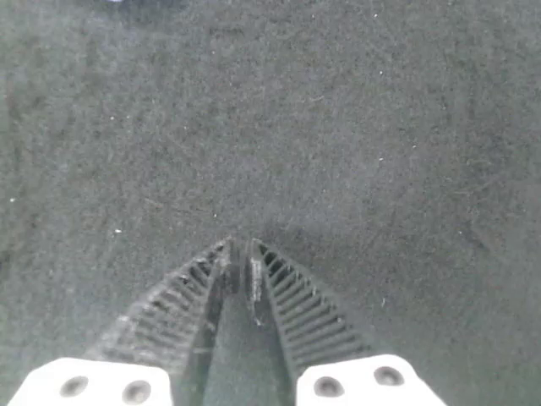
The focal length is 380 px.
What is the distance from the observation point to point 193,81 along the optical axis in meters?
0.155

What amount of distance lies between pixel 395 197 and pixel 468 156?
36 mm

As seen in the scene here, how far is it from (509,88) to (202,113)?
13.2 cm

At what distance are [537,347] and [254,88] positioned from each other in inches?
6.27

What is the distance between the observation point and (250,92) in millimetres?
157

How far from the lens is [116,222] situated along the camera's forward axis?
151 millimetres

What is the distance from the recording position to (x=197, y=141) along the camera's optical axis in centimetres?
15.4

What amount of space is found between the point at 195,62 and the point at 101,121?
0.045 meters

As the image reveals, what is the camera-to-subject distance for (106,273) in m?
0.149

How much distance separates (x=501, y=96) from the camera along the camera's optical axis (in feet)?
0.542

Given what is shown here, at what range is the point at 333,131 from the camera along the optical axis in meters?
0.159

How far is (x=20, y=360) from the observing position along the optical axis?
145 millimetres

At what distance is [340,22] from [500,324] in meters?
0.142

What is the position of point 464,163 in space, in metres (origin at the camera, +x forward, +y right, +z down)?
(0.162, 0.084, -0.015)

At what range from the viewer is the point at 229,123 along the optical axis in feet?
0.510

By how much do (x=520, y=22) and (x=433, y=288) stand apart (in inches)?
4.84

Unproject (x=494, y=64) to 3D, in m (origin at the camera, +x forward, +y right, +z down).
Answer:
(0.166, 0.098, -0.059)

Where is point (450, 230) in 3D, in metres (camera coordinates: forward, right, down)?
(0.160, 0.076, 0.012)
